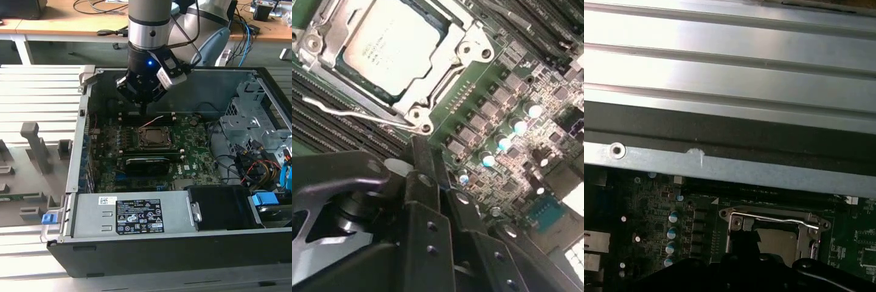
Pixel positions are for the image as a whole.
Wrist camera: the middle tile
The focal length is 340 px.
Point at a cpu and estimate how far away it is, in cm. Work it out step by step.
Position in the image: (387, 41)
Edge pixels: (369, 81), (417, 12)
Apparent size = sqrt((417 - 369)**2 + (81 - 12)**2) = 84 px
Physical size ~ 4.5 cm
Distance = focal length * physical size / apparent size = 340 * 4.5 / 84 = 18.2 cm
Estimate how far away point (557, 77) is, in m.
0.20
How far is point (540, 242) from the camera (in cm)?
24.4
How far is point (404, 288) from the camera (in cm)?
6.8
